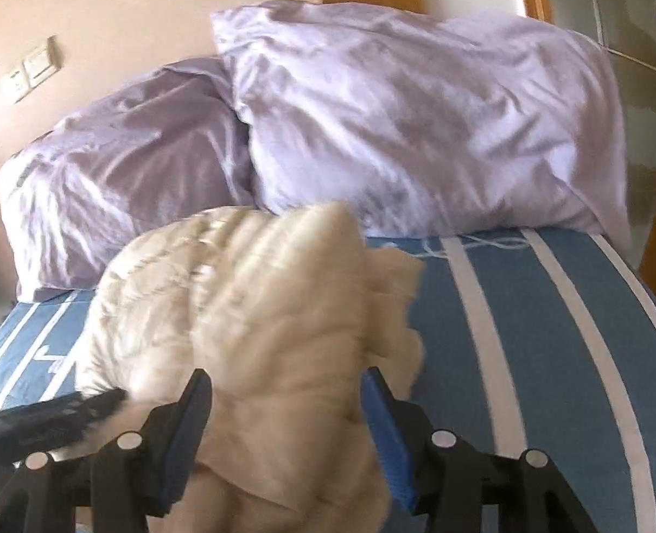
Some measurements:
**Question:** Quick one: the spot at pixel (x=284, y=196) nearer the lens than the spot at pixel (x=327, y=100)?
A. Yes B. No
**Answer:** B.

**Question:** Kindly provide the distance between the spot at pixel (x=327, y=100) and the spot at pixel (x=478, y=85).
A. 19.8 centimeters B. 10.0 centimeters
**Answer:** A.

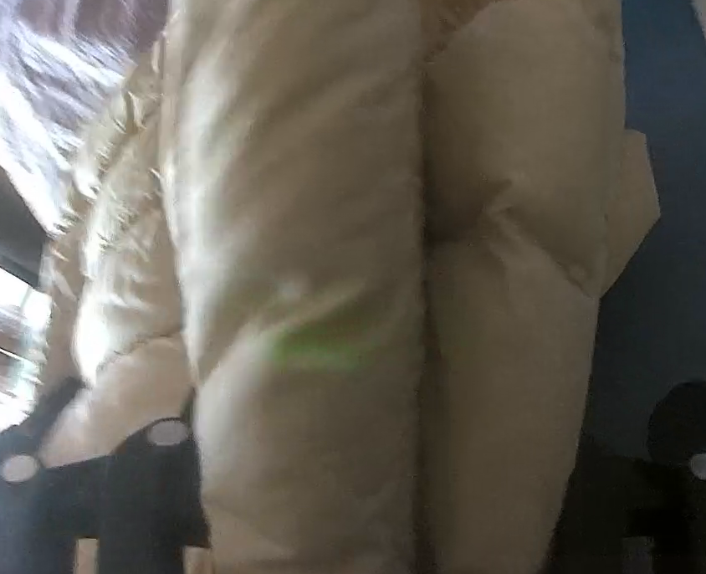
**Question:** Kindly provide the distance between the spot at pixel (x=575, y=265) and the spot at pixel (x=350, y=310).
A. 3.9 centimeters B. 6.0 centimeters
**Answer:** A.

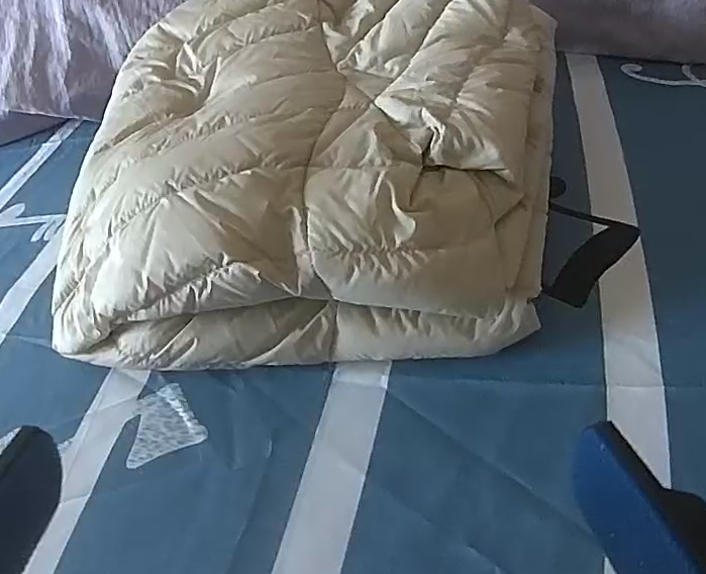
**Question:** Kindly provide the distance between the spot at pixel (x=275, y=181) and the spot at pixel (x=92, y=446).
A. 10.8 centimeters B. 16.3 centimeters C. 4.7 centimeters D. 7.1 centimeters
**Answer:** B.

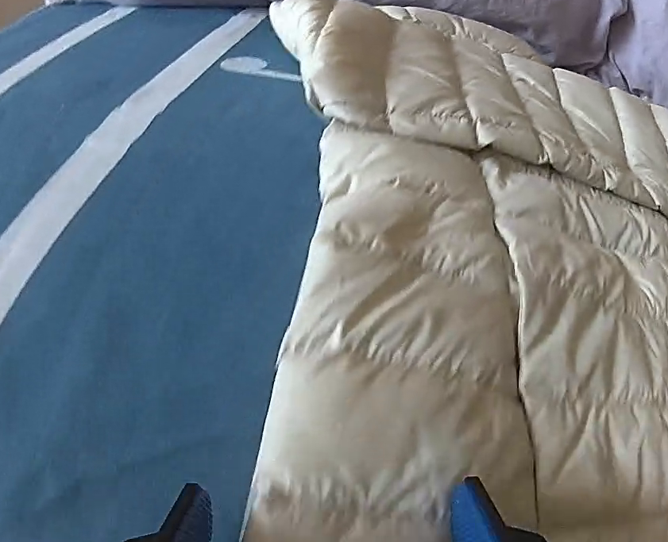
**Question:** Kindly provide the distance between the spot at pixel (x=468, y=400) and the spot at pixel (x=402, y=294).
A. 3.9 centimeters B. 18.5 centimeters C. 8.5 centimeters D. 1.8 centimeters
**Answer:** A.

